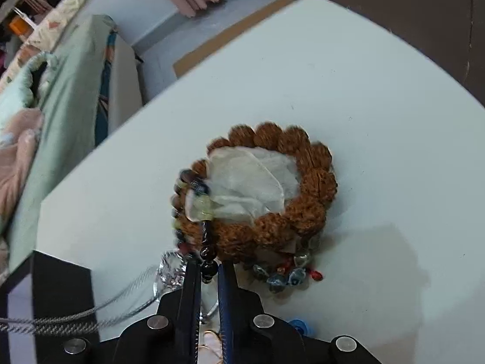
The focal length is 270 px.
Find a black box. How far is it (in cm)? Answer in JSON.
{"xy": [59, 293], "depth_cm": 17.7}
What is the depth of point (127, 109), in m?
0.845
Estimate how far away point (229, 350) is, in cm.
6.8
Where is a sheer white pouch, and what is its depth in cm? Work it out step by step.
Location: (251, 181)
Opposite edges: (204, 183), (298, 190)
Size in the image = √((298 - 204)² + (190 - 183)²) = 94 px
Physical size ≈ 4.8 cm
Depth = focal length × physical size / size in the image = 270 × 4.8 / 94 = 13.8 cm
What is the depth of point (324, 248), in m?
0.122
